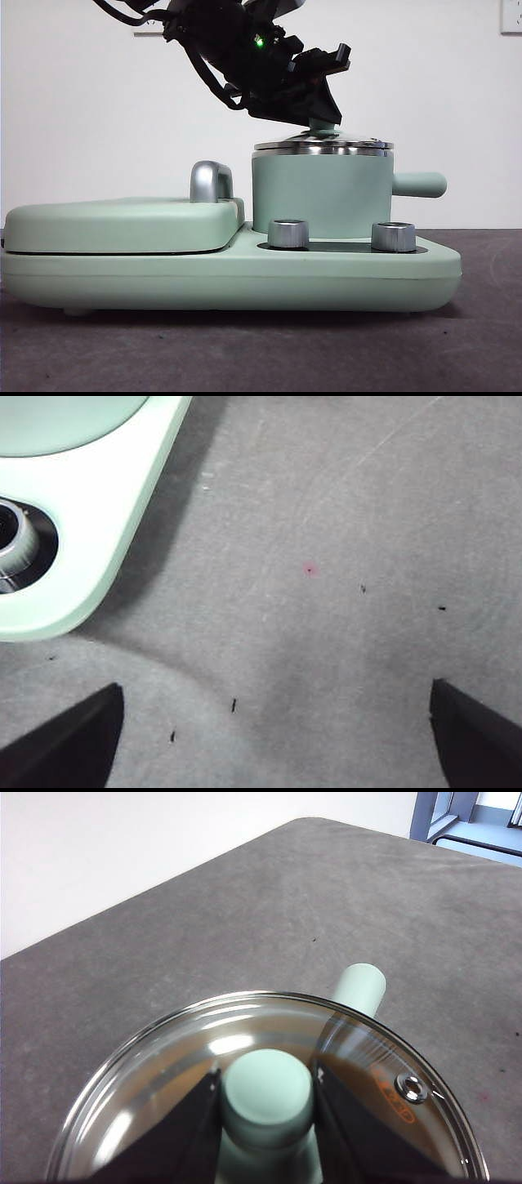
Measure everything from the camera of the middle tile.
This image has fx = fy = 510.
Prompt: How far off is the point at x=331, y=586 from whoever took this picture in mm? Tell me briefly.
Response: 326 millimetres from the camera.

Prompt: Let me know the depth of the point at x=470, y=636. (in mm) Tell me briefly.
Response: It's about 324 millimetres away.

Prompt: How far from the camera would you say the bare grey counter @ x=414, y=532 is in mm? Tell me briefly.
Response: The camera is 349 millimetres from the bare grey counter @ x=414, y=532.

